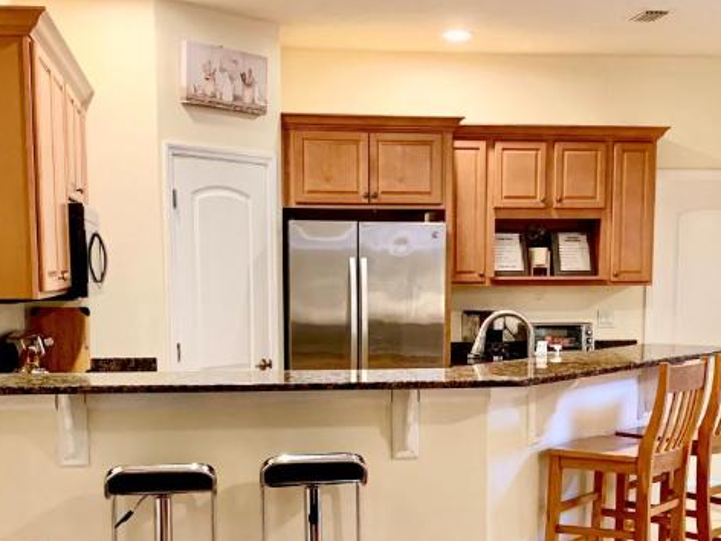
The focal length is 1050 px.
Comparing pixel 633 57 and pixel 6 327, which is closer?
pixel 6 327

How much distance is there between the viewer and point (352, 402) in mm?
3518

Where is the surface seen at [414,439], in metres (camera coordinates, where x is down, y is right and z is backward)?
(0.58, 0.19, -3.53)

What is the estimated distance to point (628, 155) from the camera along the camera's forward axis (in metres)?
6.54

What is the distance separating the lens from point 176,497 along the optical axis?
3.44m

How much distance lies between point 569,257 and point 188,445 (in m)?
3.75

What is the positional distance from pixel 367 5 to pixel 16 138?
8.10 ft

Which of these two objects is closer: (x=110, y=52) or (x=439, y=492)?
(x=439, y=492)

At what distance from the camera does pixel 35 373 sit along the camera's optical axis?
3.61 meters

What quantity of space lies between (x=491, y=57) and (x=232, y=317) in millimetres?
2415

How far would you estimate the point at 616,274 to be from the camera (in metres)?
6.55

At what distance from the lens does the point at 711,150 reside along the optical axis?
270 inches

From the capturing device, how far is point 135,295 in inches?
205

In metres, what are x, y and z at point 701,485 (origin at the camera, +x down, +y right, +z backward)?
(0.85, 1.36, -4.06)

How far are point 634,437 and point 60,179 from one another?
238 cm

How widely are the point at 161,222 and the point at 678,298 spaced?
3510mm

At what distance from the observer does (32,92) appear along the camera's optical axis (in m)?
3.47

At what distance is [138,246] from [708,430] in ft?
9.28

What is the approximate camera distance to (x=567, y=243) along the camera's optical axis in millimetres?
6630

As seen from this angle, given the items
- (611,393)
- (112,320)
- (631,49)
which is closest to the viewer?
(611,393)

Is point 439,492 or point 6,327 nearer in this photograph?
point 439,492

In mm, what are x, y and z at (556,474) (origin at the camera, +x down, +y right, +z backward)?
(753, 726, -3796)

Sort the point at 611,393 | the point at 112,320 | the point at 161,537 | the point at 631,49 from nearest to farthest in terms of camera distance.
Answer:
the point at 161,537 → the point at 611,393 → the point at 112,320 → the point at 631,49
